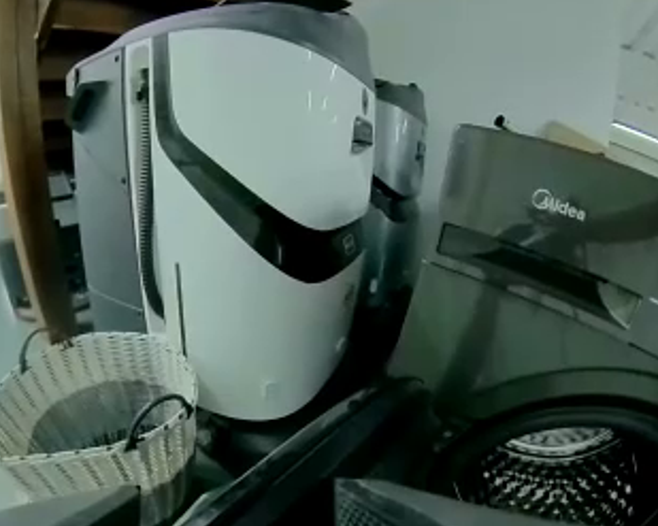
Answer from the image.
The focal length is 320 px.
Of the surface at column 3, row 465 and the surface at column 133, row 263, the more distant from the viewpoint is the surface at column 133, row 263.
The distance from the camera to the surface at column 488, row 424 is 327 mm.
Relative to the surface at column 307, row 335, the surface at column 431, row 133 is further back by 926 mm.
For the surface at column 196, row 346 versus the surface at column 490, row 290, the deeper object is the surface at column 196, row 346.
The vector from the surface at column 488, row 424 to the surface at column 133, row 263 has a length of 675 mm.
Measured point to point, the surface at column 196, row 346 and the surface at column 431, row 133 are 1467 mm apart.
